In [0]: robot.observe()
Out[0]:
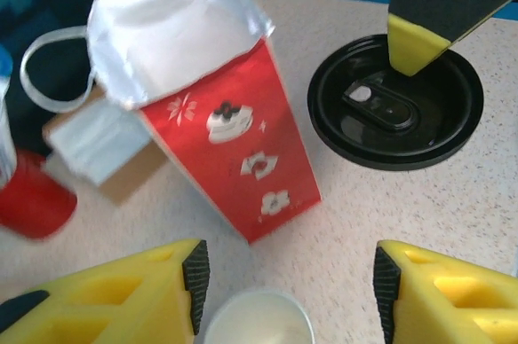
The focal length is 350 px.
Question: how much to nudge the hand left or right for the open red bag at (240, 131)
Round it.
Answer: 4 centimetres left

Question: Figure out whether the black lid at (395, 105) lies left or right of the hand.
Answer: right

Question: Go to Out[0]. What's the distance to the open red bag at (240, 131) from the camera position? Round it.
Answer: approximately 30 centimetres

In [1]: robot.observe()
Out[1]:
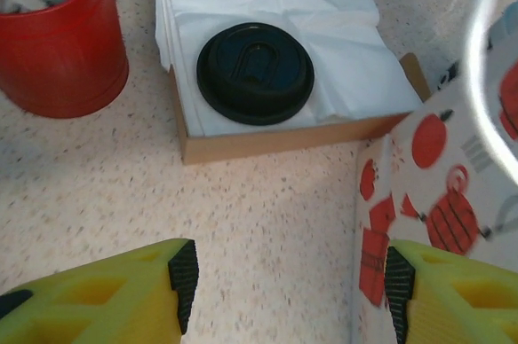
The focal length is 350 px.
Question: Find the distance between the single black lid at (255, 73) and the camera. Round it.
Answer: approximately 25 centimetres

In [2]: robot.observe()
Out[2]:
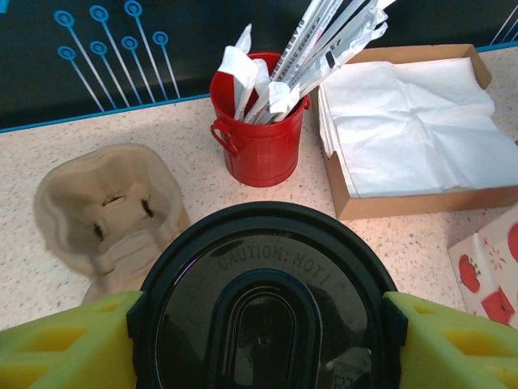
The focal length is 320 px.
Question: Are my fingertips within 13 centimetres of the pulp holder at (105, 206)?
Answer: no

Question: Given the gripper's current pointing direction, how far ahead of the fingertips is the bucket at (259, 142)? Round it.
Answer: approximately 22 centimetres

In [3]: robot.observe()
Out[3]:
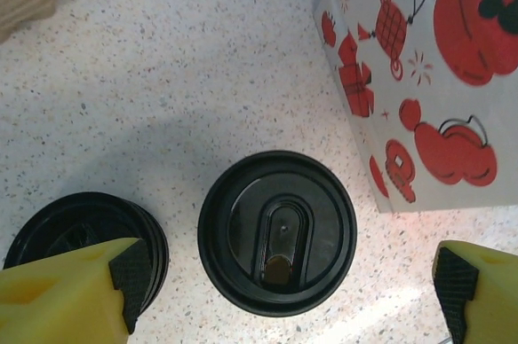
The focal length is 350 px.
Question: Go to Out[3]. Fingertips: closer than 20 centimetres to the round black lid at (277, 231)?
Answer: yes

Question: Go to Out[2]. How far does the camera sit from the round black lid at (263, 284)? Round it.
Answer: approximately 9 centimetres

